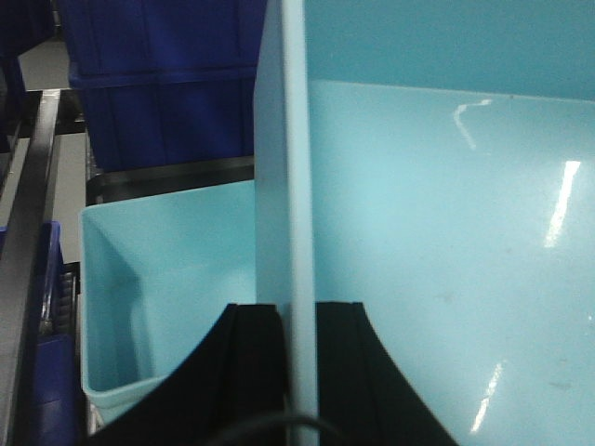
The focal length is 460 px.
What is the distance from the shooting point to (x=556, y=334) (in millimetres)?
200

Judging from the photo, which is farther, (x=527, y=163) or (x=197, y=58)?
(x=197, y=58)

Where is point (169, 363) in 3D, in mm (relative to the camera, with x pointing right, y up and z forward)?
(-116, -159, 457)

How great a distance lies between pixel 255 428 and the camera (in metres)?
0.074

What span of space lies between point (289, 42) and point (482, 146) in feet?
0.456

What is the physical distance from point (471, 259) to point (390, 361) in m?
0.124

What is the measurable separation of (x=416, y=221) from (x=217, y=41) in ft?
1.868

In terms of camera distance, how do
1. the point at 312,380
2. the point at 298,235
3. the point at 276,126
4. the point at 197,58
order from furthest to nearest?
the point at 197,58 → the point at 276,126 → the point at 298,235 → the point at 312,380

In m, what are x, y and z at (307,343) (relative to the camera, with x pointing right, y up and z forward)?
(0.004, -0.026, 0.087)

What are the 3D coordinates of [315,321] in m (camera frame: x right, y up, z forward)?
(0.006, -0.025, 0.095)

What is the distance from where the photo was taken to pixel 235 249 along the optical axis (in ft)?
1.787

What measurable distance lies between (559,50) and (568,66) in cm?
1.2

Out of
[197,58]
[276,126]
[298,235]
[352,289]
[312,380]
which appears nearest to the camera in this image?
[312,380]

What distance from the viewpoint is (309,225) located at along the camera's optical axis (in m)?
0.103

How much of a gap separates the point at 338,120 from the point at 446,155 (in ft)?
0.170

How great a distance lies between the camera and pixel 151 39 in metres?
0.640

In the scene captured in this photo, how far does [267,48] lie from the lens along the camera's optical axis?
162mm

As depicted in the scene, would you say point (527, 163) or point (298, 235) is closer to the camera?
point (298, 235)

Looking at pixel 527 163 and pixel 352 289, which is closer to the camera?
pixel 352 289

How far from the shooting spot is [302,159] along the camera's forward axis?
4.25 inches

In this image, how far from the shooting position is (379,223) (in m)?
0.188

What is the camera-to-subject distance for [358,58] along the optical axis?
0.200 m

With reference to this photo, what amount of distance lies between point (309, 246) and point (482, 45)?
0.165m
